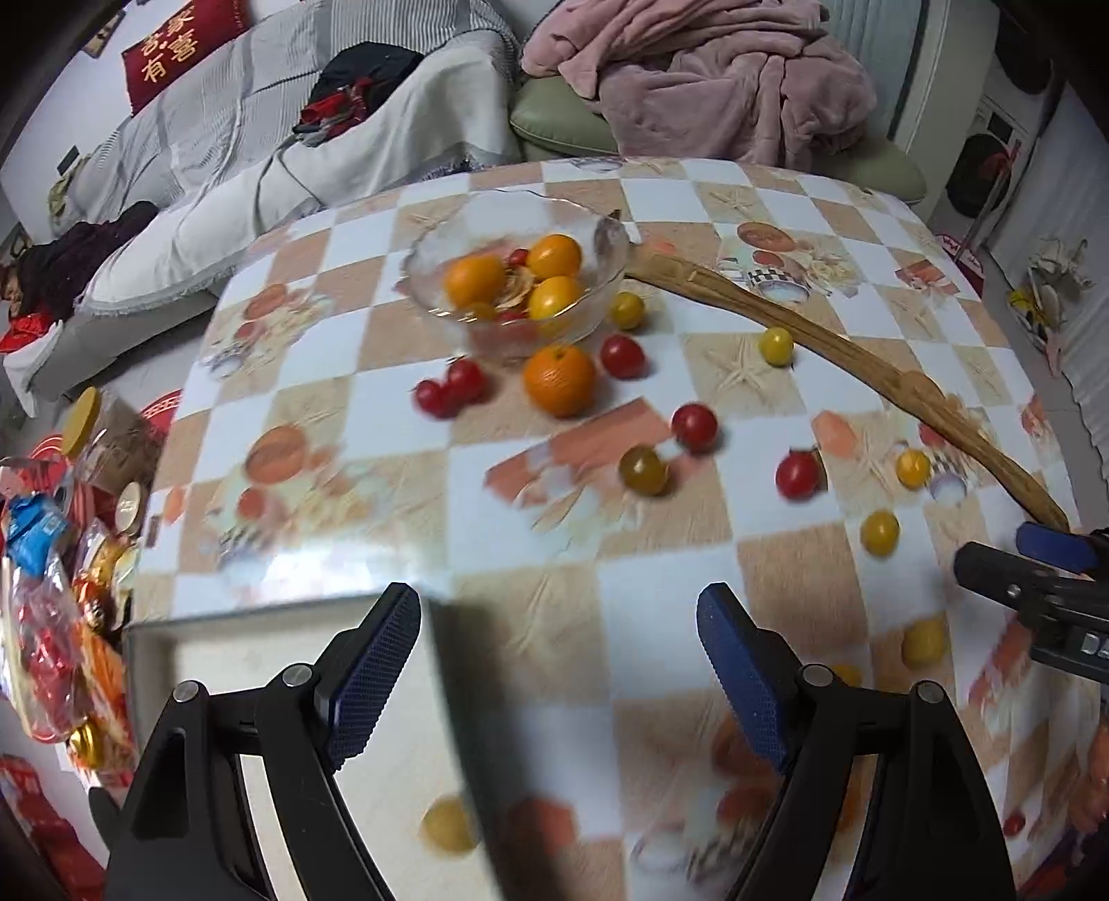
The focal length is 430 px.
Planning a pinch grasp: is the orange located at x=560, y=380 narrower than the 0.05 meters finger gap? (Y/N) Y
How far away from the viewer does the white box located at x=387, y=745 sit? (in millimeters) 150
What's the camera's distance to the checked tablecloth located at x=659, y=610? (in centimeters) 17.6
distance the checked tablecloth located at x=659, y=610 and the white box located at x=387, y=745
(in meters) 0.136
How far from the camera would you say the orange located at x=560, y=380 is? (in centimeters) 19.7
